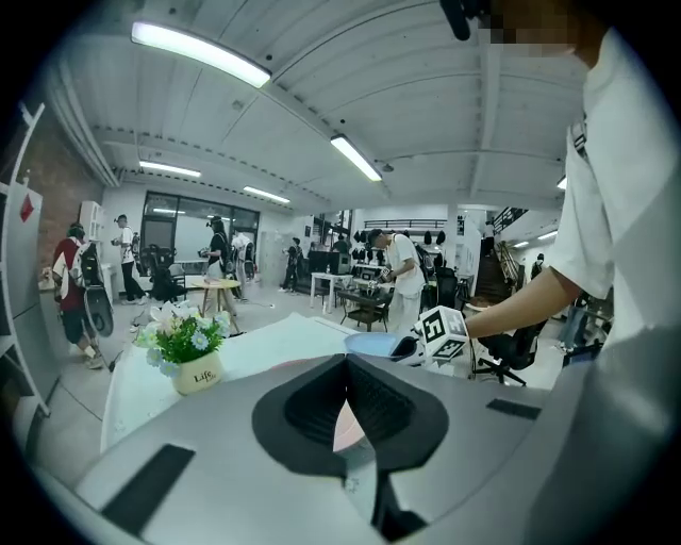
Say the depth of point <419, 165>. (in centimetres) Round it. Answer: Point <419, 165> sits about 241cm away.
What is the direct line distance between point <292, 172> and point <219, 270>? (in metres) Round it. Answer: Roughly 2.49m in a straight line.
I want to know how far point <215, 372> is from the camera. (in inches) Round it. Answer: Approximately 10in.
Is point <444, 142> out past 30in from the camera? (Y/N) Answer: Y.
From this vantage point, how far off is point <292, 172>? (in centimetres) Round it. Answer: It's about 308cm away.
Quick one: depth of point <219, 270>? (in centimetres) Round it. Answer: I'd say 216cm.
